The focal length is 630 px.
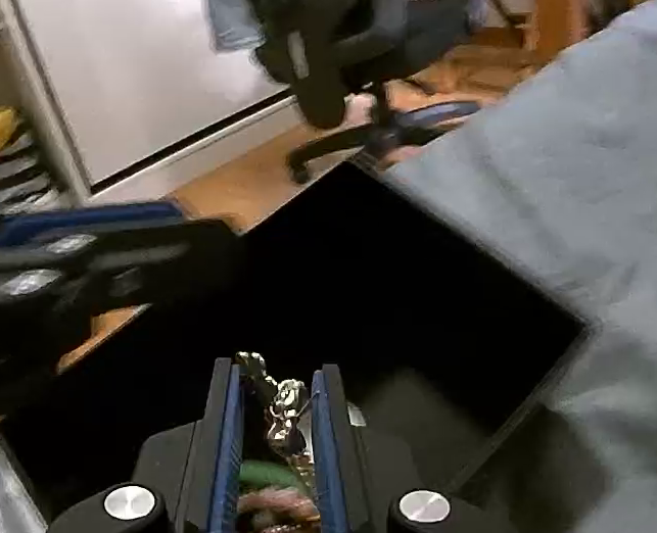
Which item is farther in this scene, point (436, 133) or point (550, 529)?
point (436, 133)

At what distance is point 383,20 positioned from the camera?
4.182 feet

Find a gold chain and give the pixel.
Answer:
(281, 406)

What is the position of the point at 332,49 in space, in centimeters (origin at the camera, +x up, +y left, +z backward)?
(47.6, -1.3, -133.6)

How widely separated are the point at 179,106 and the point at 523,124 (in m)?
1.827

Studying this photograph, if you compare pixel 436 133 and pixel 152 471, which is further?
pixel 436 133

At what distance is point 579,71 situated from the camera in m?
0.359

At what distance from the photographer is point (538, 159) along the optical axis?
320 millimetres

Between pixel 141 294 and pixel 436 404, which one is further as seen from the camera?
pixel 436 404

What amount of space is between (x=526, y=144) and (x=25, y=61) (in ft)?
5.644

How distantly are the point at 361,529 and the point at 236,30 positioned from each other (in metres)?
1.358

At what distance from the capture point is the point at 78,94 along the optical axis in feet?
5.861

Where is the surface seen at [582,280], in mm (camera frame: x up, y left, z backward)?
(-7, -110, -259)

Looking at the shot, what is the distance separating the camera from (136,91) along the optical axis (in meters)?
1.901

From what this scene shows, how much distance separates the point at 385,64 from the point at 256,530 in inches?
50.50

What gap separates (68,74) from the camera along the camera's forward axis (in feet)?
5.731

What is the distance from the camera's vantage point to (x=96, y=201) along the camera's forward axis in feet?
6.203

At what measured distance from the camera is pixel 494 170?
0.322m
